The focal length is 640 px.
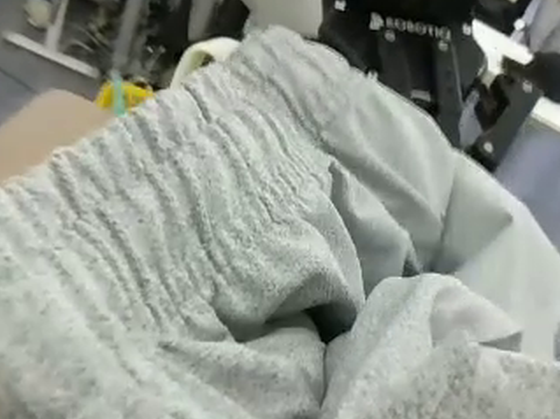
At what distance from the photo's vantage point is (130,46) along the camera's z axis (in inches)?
92.61

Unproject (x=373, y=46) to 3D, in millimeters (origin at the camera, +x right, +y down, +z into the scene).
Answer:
(43, -77, 292)

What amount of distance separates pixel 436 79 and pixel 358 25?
0.151 feet

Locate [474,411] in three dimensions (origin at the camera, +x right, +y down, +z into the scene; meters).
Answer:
(0.031, 0.032, 0.095)

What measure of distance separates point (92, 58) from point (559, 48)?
2.659 metres

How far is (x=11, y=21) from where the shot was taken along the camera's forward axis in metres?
2.650

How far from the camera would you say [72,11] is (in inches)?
107.45

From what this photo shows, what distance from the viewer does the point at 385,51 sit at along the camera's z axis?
289mm

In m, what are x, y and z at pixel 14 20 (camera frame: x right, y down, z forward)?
(-1.224, -0.866, 2.680)

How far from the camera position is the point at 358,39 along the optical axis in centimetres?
29.4

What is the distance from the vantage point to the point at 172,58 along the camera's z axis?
247.8cm

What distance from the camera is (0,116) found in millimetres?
2137

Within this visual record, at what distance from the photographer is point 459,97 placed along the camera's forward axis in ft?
0.925

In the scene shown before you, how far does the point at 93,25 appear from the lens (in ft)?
8.815
